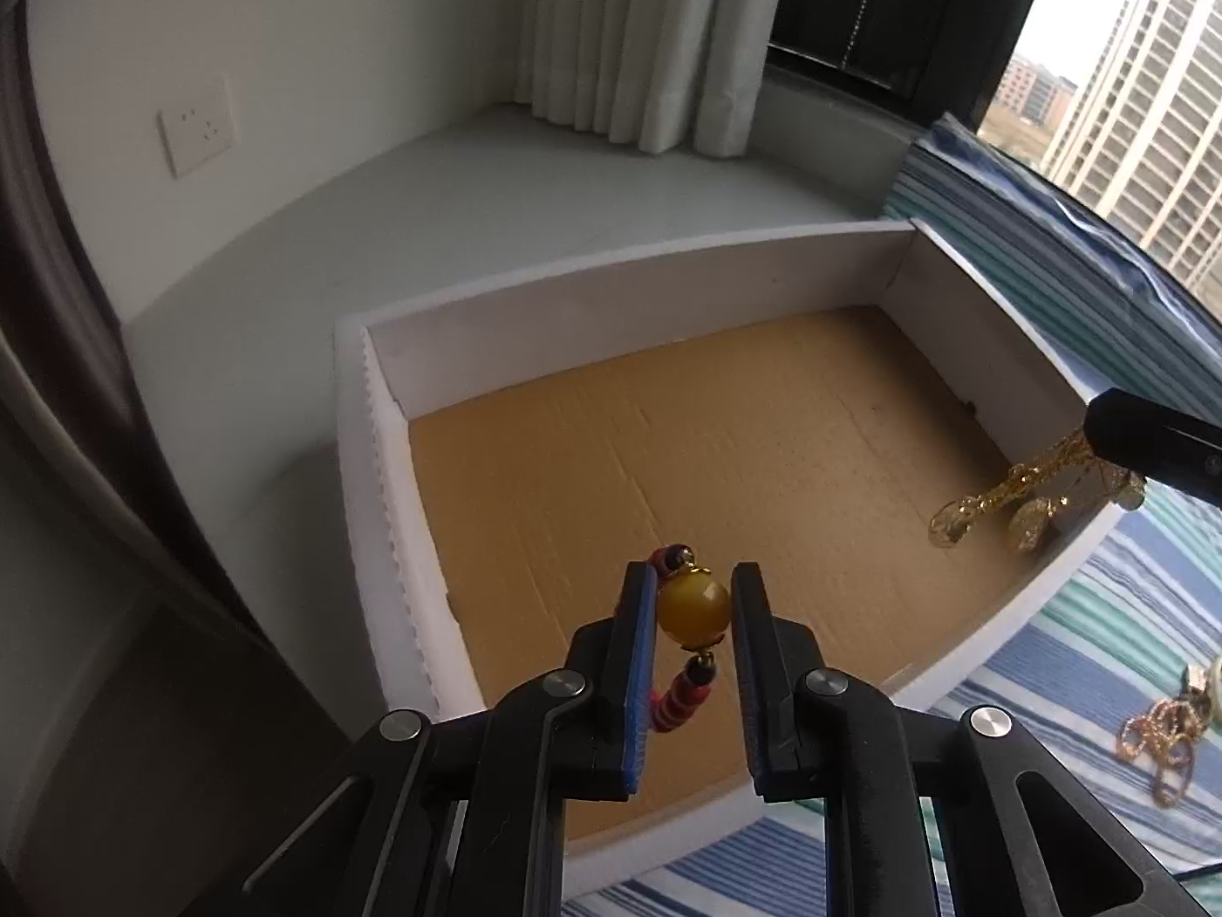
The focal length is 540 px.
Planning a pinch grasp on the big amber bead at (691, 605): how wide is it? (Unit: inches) 0.7
